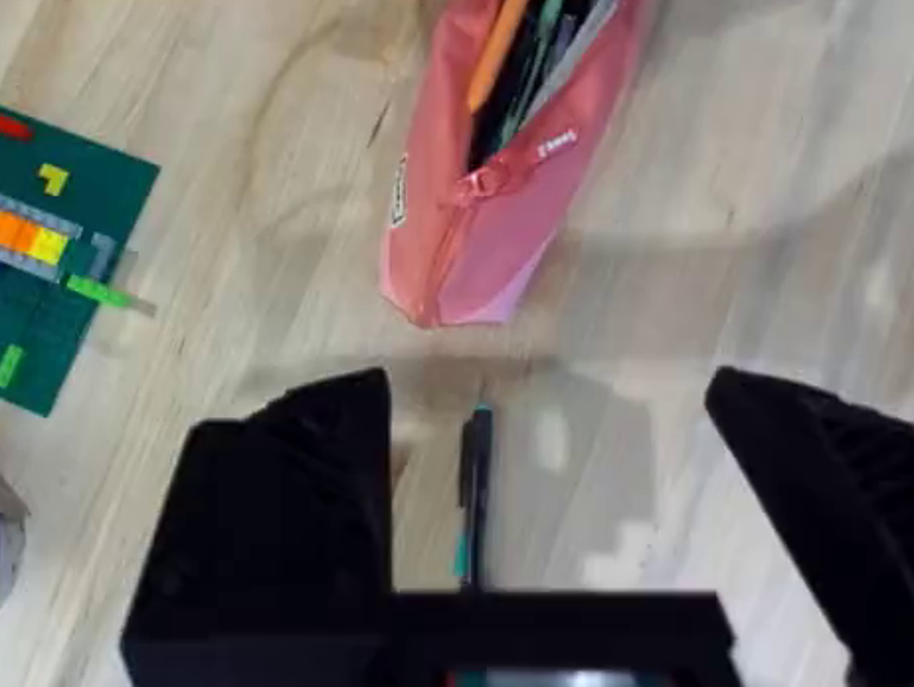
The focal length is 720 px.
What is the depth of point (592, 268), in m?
0.415
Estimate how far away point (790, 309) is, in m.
0.407
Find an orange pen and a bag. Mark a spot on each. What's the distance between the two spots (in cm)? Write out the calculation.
Orange pen: at (497, 38), depth ~ 33.1 cm
Bag: at (501, 193), depth ~ 32.4 cm
Offset across the image ~ 7.2 cm
Depth offset = 33.1 - 32.4 = 0.7 cm
Total distance = sqrt(offset across the image**2 + depth offset**2) = sqrt(7.2**2 + 0.7**2) = 7.2 cm
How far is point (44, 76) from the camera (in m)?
0.445
